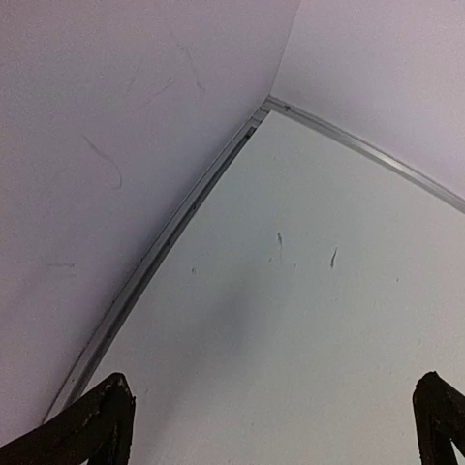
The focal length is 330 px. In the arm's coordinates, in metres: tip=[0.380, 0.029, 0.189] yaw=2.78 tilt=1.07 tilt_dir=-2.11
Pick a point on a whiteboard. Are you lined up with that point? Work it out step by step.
Whiteboard: pixel (322, 283)
Where the gripper would land if lowered straight down: (211, 410)
Offset right in the image ~ 0.106 m
Offset up in the image ~ 0.131 m
Image right, in the arm's axes = (cos(yaw), sin(yaw)) = (cos(2.78), sin(2.78)) = (-0.935, 0.354)
Image up, in the arm's axes = (-sin(yaw), cos(yaw)) = (-0.354, -0.935)
Move = offset right * image right + offset up * image up = 0.106 * (-0.935, 0.354) + 0.131 * (-0.354, -0.935) = (-0.145, -0.085) m
New position = tip + move = (0.380, 0.029) + (-0.145, -0.085) = (0.235, -0.056) m
Length of the move = sqrt((-0.145)**2 + (-0.085)**2) = 0.168 m
Lined up (within 0.02 m)? 0.168 >= 0.02, so no
